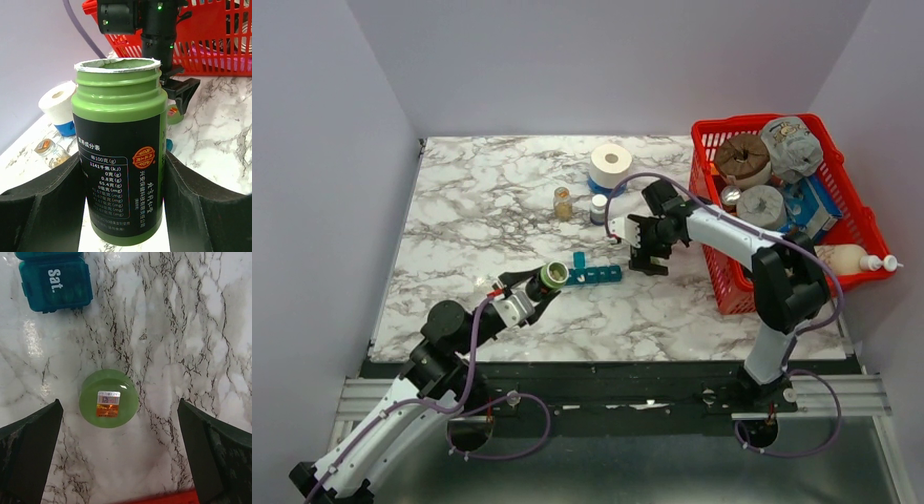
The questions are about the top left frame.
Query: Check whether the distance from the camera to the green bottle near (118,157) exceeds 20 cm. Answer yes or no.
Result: no
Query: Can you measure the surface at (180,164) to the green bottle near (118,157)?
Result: It's about 3.6 cm.
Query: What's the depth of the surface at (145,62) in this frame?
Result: Around 11.0 cm.
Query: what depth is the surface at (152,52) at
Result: Roughly 34.4 cm from the viewpoint.
